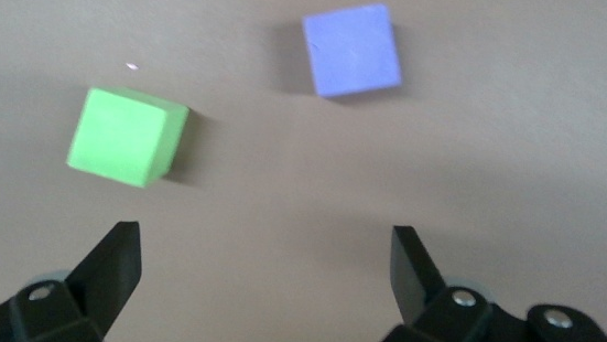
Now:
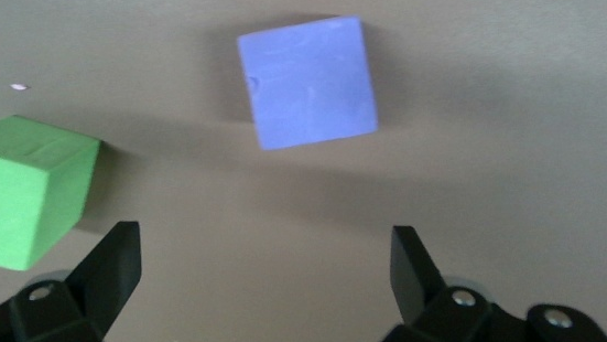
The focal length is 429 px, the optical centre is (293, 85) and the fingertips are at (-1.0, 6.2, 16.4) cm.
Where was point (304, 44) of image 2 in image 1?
[349, 23]
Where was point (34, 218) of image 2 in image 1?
[153, 148]
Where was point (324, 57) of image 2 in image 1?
[363, 32]
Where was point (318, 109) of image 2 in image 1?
[359, 67]
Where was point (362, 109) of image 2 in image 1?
[391, 68]
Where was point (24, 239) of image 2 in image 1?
[144, 163]
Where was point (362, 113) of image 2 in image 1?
[391, 70]
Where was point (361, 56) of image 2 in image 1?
[389, 32]
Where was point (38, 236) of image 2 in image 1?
[152, 164]
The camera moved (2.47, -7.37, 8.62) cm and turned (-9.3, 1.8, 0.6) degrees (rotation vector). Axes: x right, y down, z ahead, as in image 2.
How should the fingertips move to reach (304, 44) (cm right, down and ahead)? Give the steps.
In image 1: (349, 23)
Lens distortion: small
Without the rotation = (349, 23) rotated by (9.3, -1.8, -0.6) degrees = (336, -51)
Shift in y = -51 - 44 = -95 px
Pixels from centre = -51 - 85 = -136 px
Depth = (focal length · move down - pixels from centre · move ahead) / shift = (429 · (-7.37) - (-136) · 8.62) / (-95) = (-3161.73 - (-1172.32)) / (-95) = -1989.41 / (-95) = 20.9 cm
Right of the camera = (x - centre x) · depth / focal length = (304 - 293) · 20.9 / 429 = 0.5 cm
Down from the camera = (y - centre y) · depth / focal length = (44 - 85) · 20.9 / 429 = -2.0 cm
Offset = (right, down, depth) - fingertips = (0.5, -2.0, 20.9) - (-1.0, 6.2, 16.4) = (1.5, -8.2, 4.5) cm
If I closed now, would that point be between the fingertips? no
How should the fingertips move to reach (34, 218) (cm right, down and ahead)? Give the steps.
In image 1: (153, 148)
Lens distortion: small
Without the rotation = (153, 148) rotated by (9.3, -1.8, -0.6) degrees = (140, 80)
Shift in y = 80 - 218 = -138 px
Pixels from centre = 80 - 85 = -5 px
Depth = (focal length · move down - pixels from centre · move ahead) / shift = (429 · (-7.37) - (-5) · 8.62) / (-138) = (-3161.73 - (-43.1)) / (-138) = -3118.63 / (-138) = 22.6 cm
Right of the camera ≈ -13.8 cm
Down from the camera ≈ 7.1 cm
Offset = (right, down, depth) - fingertips = (-13.8, 7.1, 22.6) - (-1.0, 6.2, 16.4) = (-12.8, 0.9, 6.2) cm
If I closed now, would that point be between the fingertips? no
